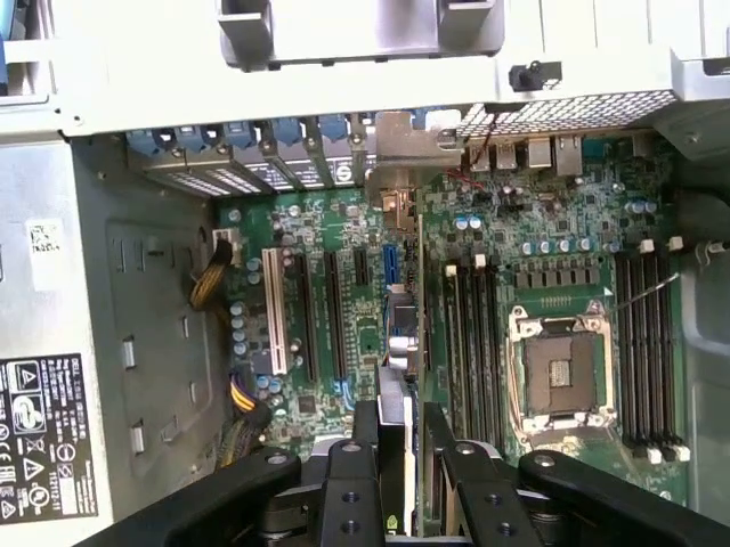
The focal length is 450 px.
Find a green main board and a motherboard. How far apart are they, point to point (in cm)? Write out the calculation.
Green main board: at (335, 219), depth ~ 31.4 cm
Motherboard: at (545, 304), depth ~ 31.7 cm
Gap across the image ~ 16.0 cm
Depth gap = 31.7 - 31.4 = 0.3 cm
Total distance = sqrt(gap across the image**2 + depth gap**2) = sqrt(16.0**2 + 0.3**2) = 16.0 cm
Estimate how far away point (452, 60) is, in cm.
16.1
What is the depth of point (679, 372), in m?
0.321
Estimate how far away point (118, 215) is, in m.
0.195
